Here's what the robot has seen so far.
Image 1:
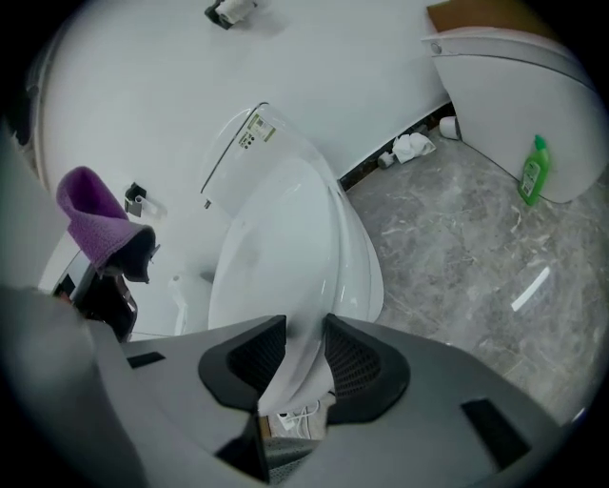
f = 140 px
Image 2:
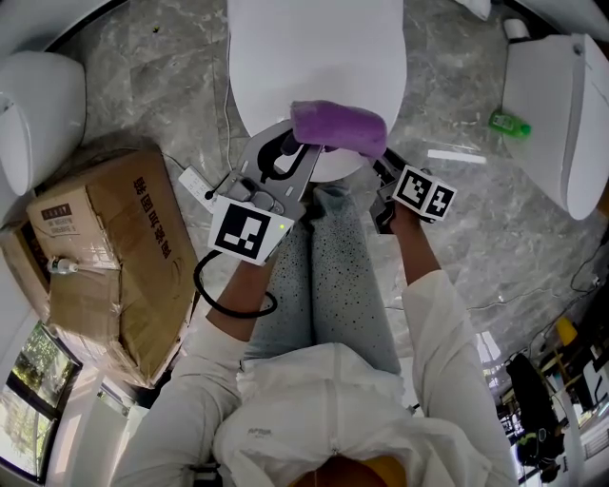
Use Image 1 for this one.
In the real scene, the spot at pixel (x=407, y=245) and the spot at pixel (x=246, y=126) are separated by 25.6 inches, point to point.
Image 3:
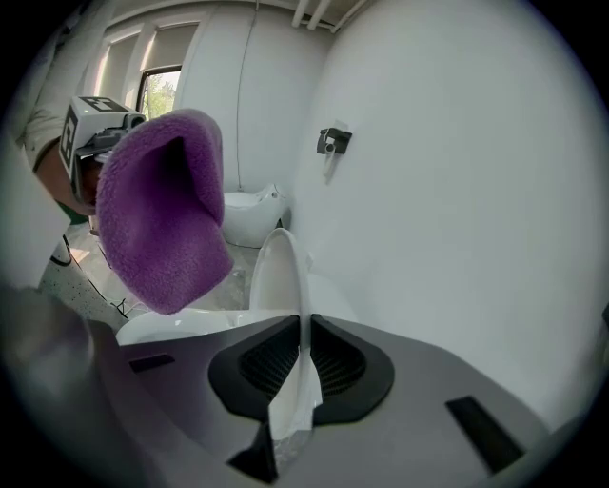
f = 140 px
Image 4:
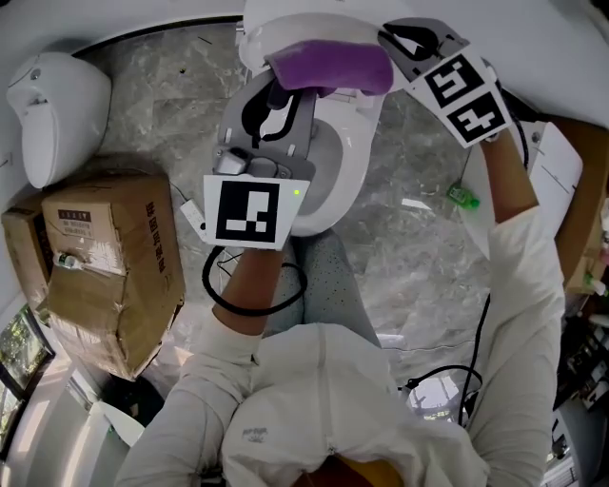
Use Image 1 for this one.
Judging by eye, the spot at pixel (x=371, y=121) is 21.4 inches from the camera.
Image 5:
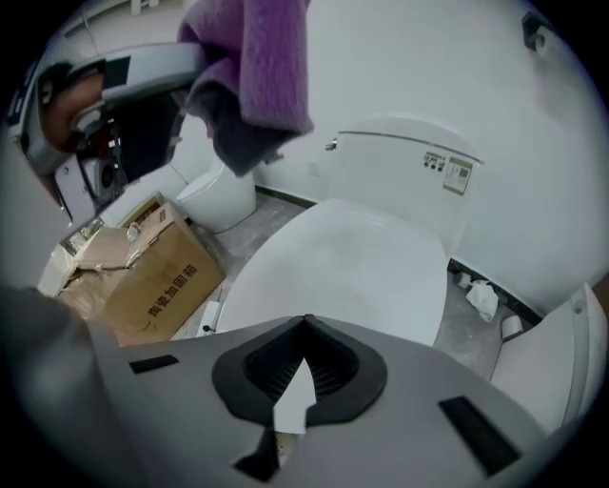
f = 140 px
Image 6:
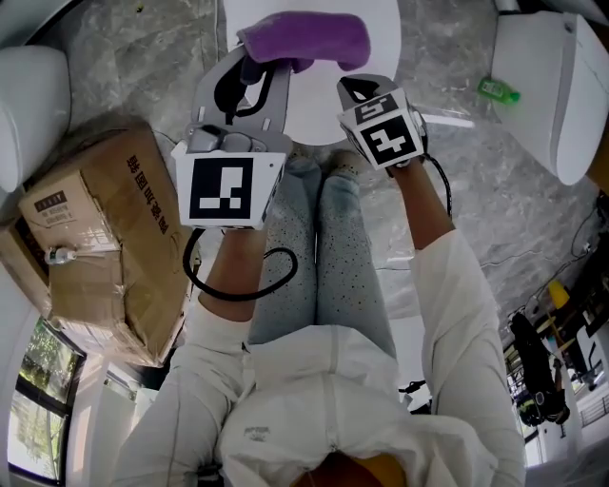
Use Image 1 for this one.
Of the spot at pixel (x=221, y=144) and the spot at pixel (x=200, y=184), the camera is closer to the spot at pixel (x=221, y=144).
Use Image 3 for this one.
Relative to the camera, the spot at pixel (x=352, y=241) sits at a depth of 21.8 inches.
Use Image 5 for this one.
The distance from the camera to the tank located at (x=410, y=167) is 10.2 inches.
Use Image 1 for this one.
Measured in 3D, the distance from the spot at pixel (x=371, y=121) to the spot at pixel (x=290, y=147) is 21.2 inches.
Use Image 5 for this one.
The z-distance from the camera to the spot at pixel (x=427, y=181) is 9.8 inches.
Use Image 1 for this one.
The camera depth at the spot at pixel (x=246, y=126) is 12.5 inches.
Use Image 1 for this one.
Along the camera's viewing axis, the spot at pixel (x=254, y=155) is 14.8 inches out.
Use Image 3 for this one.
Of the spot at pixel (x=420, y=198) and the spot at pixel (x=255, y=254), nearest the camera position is the spot at pixel (x=420, y=198).
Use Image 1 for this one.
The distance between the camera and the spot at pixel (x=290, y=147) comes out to 14.0 inches.
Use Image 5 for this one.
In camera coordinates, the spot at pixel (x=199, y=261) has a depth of 24.5 inches.
